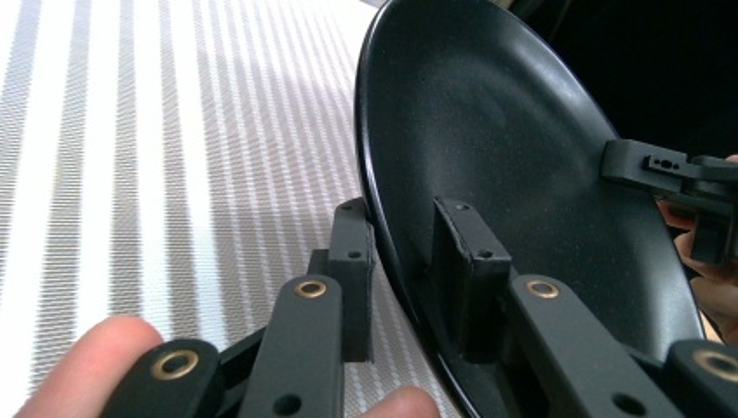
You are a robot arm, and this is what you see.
Relative to the camera, the surface at x=536, y=75 is deeper than the surface at x=427, y=105 by 48 mm.
The direct distance between the surface at x=42, y=272 and the surface at x=427, y=105 works out to 173 mm.
Looking at the surface at x=187, y=39 and the surface at x=73, y=168, what sits nearer the lens is the surface at x=73, y=168.
The estimated depth of the surface at x=98, y=122 from the camera is 192 mm.
Between the surface at x=187, y=39 and the surface at x=120, y=147, the distance is 107 mm.
Depth comparison of the surface at x=120, y=147 and the surface at x=42, y=272: the farther is the surface at x=120, y=147.
